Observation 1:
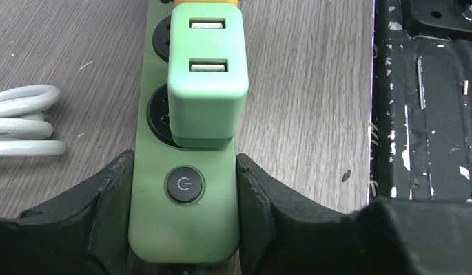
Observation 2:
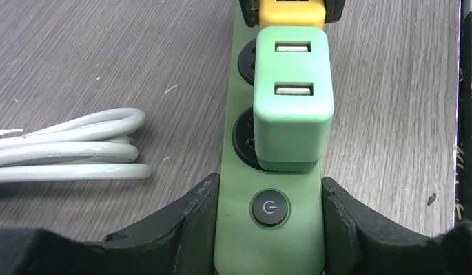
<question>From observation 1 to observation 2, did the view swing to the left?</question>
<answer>yes</answer>
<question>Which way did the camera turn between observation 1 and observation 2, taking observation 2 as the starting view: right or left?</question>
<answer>right</answer>
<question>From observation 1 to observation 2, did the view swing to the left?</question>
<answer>yes</answer>
